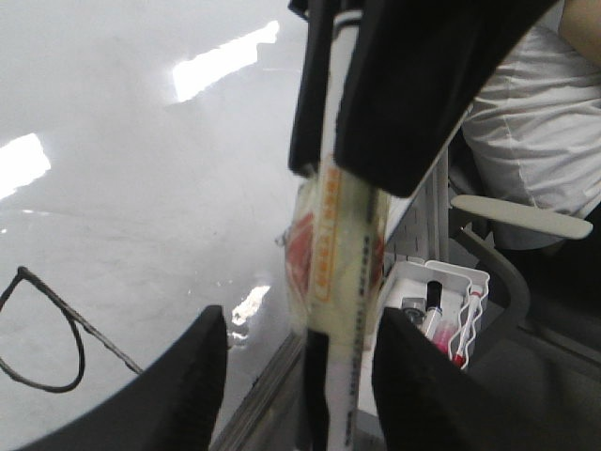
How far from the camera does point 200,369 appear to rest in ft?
0.276

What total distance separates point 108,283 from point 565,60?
2.388 ft

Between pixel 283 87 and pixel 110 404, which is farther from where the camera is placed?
pixel 283 87

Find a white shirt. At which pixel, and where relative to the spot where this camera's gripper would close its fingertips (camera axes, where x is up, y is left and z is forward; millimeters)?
(536, 114), offset (174, -359, 595)

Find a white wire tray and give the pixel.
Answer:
(447, 292)

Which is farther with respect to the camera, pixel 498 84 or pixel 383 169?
pixel 498 84

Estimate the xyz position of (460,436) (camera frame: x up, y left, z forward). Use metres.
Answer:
(-0.032, -0.022, 0.065)

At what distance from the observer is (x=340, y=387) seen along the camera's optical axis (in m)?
0.108

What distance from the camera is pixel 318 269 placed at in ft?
0.352

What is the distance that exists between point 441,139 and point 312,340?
0.180 feet

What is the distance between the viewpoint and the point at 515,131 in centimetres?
72.3

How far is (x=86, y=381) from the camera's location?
0.194 m

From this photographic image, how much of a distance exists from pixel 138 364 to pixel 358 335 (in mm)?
138

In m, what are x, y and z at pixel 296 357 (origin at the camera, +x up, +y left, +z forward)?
(-0.080, 0.003, 0.246)

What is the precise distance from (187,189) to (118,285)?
7.1 centimetres

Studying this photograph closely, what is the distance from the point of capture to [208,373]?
8.9cm

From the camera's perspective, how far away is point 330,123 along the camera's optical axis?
4.22 inches

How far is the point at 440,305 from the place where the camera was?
479 millimetres

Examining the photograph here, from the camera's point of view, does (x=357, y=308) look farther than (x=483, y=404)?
Yes
